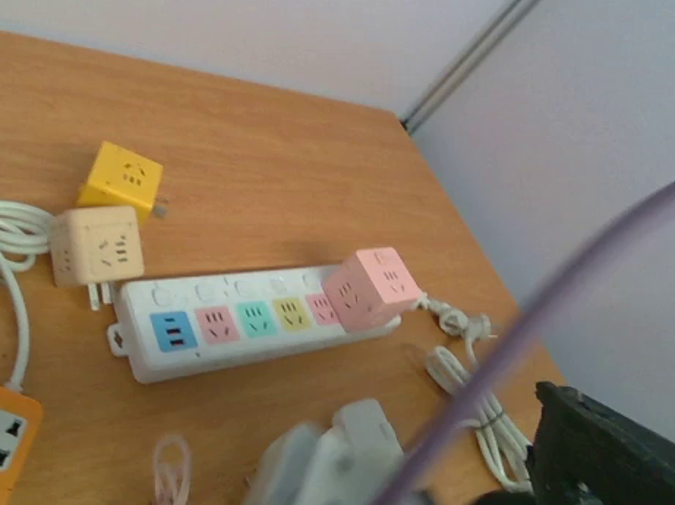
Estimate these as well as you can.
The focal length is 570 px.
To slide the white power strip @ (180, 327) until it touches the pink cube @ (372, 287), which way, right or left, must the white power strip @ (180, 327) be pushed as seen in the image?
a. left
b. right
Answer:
b
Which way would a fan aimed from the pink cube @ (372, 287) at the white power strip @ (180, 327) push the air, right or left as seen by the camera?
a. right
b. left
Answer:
b
